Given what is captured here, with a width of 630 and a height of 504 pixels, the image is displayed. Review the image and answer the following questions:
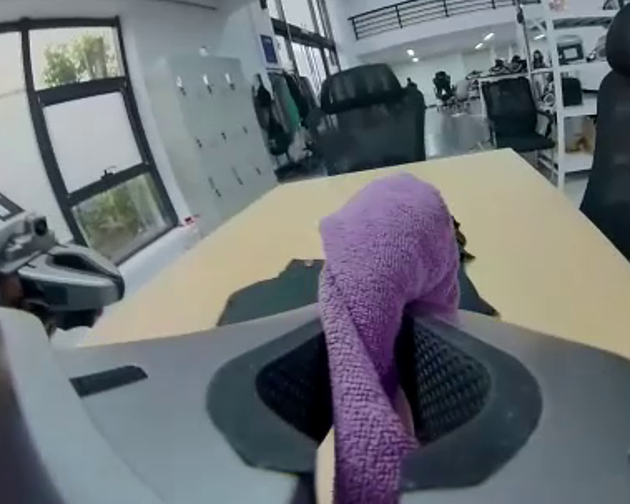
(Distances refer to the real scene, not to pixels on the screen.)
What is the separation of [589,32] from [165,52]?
4.059m

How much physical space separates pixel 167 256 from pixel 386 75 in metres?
2.356

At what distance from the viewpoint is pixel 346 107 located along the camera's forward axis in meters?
0.928

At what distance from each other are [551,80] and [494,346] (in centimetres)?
270.4

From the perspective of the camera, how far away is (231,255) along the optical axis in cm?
68.8

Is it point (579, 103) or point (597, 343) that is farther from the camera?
point (579, 103)

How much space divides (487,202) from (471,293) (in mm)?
304

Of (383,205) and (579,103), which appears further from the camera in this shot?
(579,103)

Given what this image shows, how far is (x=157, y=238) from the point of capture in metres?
2.526

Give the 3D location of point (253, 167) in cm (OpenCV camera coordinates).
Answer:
(-68.5, -87.3, 264.2)

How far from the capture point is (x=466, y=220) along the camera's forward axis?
1.436ft

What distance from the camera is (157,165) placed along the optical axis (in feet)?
7.715

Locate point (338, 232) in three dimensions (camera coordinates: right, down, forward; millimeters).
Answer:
(9, -8, 100)

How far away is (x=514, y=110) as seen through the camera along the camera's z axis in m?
1.529

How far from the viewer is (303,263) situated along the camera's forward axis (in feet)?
1.643

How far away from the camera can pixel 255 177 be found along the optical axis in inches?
105.13

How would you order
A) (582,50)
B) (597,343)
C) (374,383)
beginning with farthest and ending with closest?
(582,50) > (597,343) > (374,383)

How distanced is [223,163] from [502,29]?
542.2 cm

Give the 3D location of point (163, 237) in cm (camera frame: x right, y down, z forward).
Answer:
(-151.9, -8.6, 250.5)

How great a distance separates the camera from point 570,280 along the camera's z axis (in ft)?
0.752

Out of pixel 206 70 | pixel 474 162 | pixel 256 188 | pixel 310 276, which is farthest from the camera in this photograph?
pixel 256 188

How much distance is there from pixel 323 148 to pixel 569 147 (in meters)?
2.341
